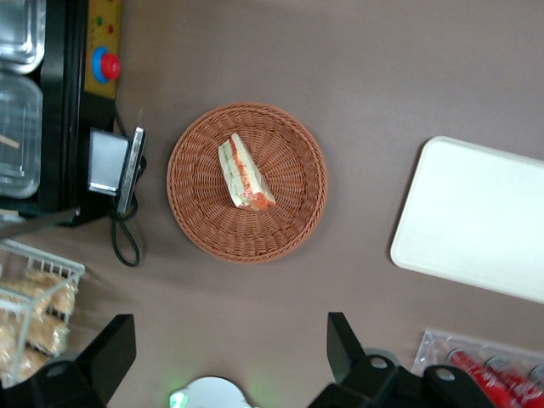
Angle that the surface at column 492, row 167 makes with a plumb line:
89 deg
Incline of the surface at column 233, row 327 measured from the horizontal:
0 deg
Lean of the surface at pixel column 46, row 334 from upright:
52 deg
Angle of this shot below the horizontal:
81 deg
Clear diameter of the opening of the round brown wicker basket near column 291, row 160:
0.273 metres
